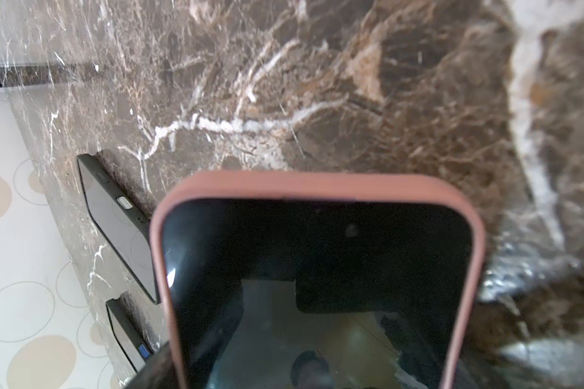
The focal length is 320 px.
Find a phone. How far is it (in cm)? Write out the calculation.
Pixel: (268, 296)
Edges: (166, 315), (468, 315)
Apparent size = 468 - 166 = 302 px
Physical size ≈ 7.1 cm
Distance from the camera = focal length · physical size / apparent size = 320 · 7.1 / 302 = 7.5 cm
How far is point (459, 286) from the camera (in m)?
0.073
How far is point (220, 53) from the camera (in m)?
0.133
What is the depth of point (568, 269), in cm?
7.0
